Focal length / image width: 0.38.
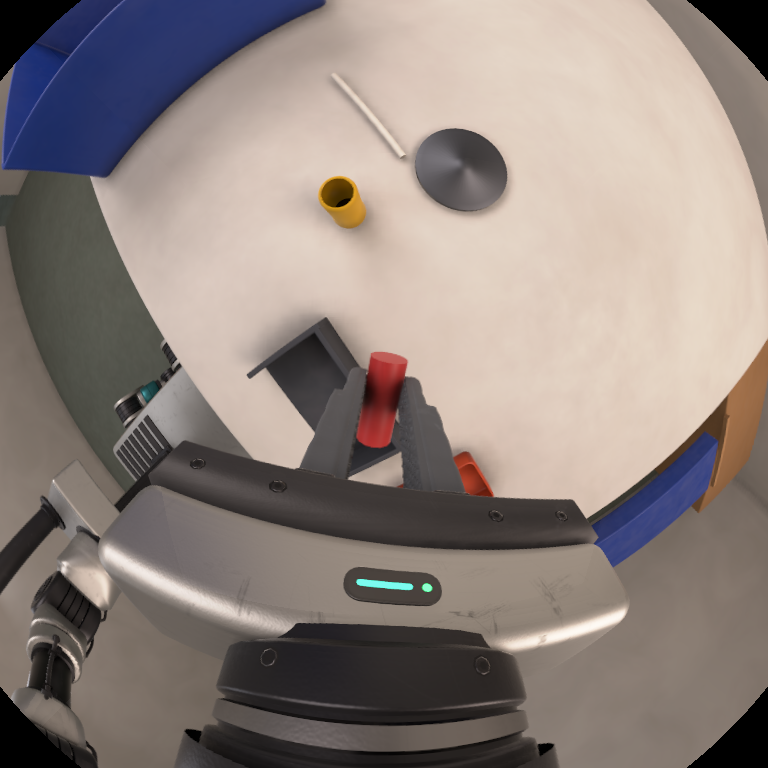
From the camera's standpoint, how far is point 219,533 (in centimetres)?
4.9

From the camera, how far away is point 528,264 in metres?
0.349

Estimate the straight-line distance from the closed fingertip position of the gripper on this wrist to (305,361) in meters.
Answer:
0.224

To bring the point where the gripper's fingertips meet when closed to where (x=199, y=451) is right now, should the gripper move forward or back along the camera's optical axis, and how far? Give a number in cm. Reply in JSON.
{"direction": "back", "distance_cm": 13.7}

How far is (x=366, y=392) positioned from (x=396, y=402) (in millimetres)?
22

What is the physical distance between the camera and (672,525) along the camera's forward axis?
1.048m

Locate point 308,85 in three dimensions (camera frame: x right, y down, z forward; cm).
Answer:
(-10.7, -42.5, 25.4)

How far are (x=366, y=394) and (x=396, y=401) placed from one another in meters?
0.021

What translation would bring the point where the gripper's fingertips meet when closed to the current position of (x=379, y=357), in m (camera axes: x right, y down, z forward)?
(-0.002, -0.020, -0.015)

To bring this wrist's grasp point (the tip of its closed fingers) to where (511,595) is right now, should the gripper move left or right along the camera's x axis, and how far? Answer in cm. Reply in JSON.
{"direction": "right", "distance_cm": 2.7}

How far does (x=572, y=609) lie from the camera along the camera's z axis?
0.135ft

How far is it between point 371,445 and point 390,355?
6.5 centimetres

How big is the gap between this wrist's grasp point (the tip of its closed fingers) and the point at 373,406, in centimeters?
1.7

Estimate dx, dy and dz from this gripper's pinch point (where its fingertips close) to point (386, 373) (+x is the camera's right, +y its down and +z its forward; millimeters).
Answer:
(2, -10, -20)

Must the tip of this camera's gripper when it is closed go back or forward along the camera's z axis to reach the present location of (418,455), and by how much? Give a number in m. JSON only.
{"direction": "back", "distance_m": 0.094}

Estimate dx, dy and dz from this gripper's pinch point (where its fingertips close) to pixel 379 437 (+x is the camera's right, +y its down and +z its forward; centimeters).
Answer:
(-0.3, 3.5, -0.2)

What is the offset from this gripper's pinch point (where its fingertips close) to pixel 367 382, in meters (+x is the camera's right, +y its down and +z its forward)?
(-0.011, -0.004, -0.009)

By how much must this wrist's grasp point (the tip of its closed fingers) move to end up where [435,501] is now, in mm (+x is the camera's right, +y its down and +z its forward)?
(15, 29, -134)

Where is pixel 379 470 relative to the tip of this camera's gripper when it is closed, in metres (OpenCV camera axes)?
(-0.007, 0.138, 0.258)

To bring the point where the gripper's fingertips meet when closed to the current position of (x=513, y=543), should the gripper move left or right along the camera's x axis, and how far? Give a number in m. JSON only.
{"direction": "right", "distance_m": 0.033}
